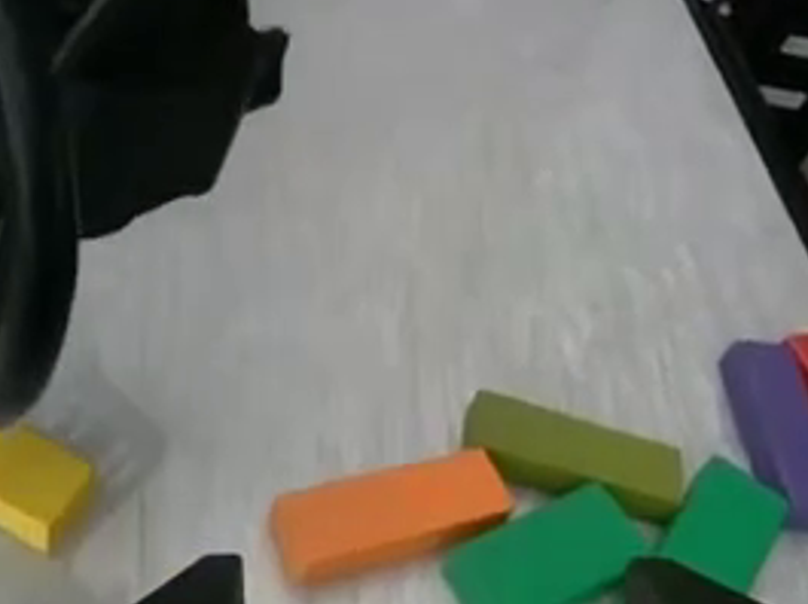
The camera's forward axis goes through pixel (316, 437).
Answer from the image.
Q1. The camera defines the axes x right, y forward, z up. What's the position of the orange bar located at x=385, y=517 relative to it in centimetres?
A1. (2.0, 29.2, -2.3)

